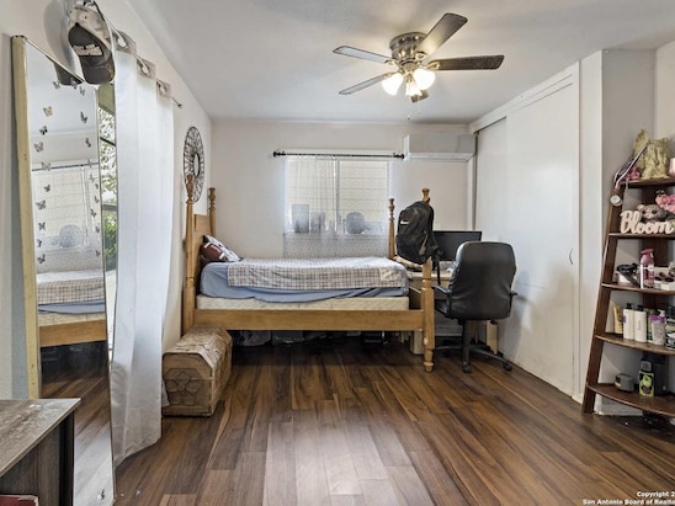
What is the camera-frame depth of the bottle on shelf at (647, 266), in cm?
227.0
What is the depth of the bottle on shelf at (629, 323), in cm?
235.9
